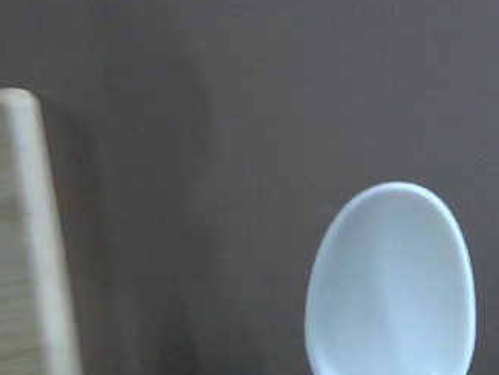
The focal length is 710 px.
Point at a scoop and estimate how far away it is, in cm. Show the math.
Position in the image: (392, 294)
Endpoints: (305, 326), (475, 326)
Apparent size = 475 - 305 = 170 px
Actual size ≈ 3.7 cm
Depth = focal length × actual size / apparent size = 710 × 3.7 / 170 = 15.5 cm
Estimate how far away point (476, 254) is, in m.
0.229
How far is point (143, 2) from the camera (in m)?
0.205
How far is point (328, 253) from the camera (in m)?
0.151
